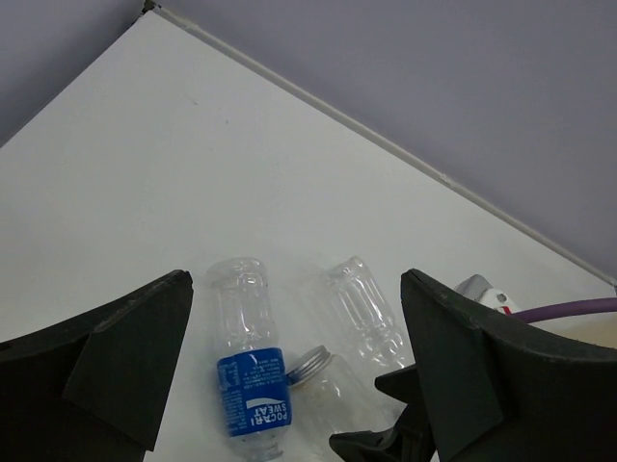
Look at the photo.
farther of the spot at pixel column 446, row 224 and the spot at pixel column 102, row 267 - the spot at pixel column 446, row 224
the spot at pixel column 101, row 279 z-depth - 36.8 cm
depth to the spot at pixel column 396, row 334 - 50.3 cm
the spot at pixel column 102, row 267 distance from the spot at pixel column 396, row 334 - 36.1 cm
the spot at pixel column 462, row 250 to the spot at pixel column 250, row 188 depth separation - 15.1 cm
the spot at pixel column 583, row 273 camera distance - 81.4 cm
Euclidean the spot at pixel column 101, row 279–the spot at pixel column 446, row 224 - 53.8 cm
